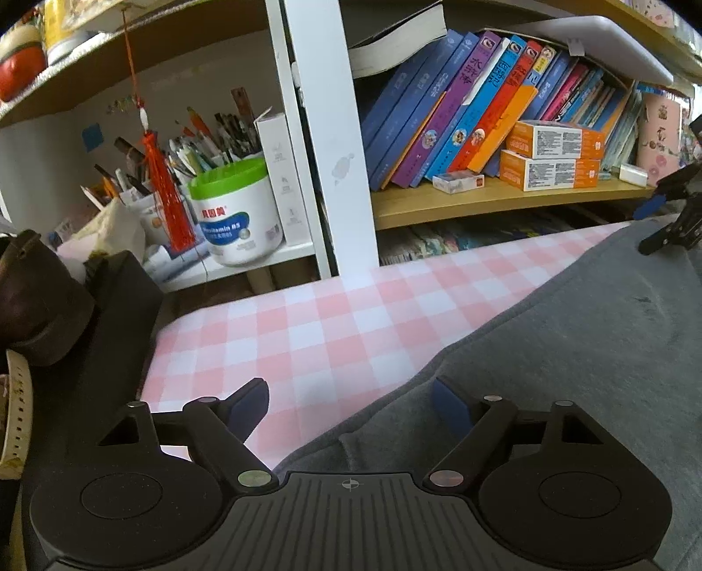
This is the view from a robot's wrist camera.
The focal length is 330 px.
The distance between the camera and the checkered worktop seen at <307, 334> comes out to 24.8 cm.
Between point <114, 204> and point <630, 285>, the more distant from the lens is point <114, 204>.
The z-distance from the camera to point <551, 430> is 7.2 cm.
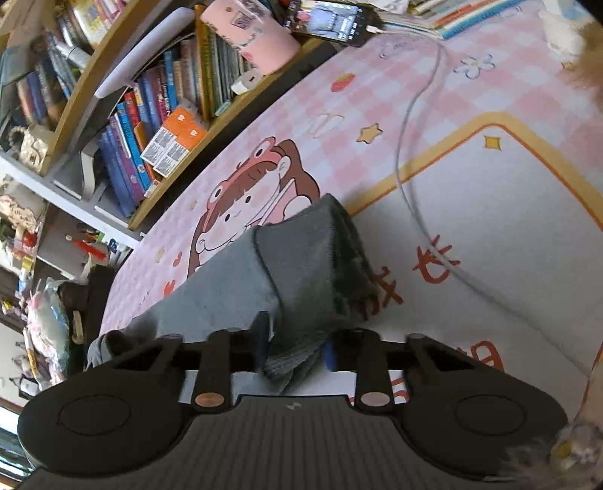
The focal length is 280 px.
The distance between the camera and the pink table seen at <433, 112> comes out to 18.6 cm.
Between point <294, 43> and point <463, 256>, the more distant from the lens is point <294, 43>.
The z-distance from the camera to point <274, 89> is 45.7 cm.
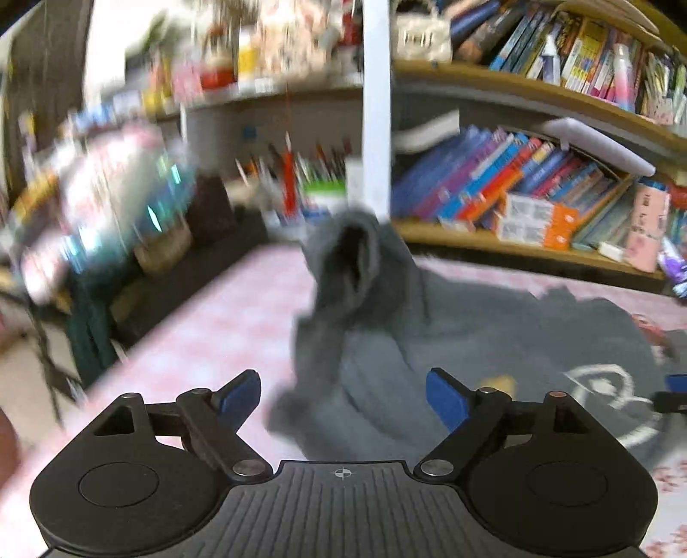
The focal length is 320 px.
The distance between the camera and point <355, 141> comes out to 64.4 cm.
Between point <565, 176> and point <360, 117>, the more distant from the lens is point <360, 117>.
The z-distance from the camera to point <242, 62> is 47.8 cm.
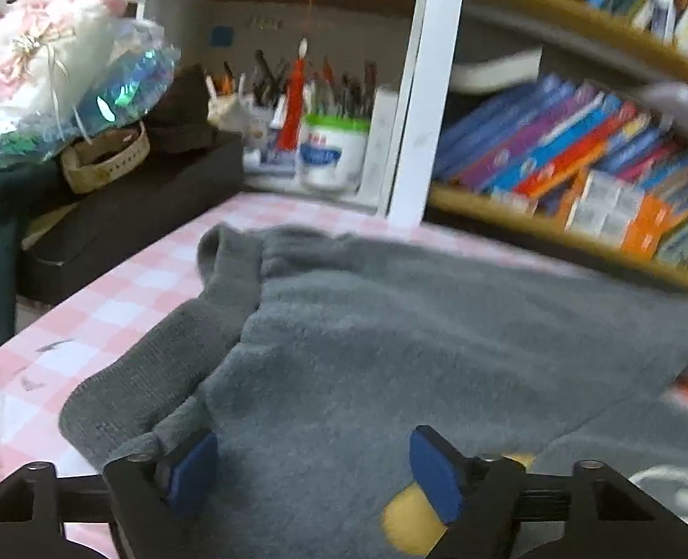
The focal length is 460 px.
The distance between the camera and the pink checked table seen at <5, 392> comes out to 16.8 cm.
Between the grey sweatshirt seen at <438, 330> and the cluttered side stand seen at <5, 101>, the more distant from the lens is the cluttered side stand.
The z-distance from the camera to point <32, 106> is 29.3 cm.
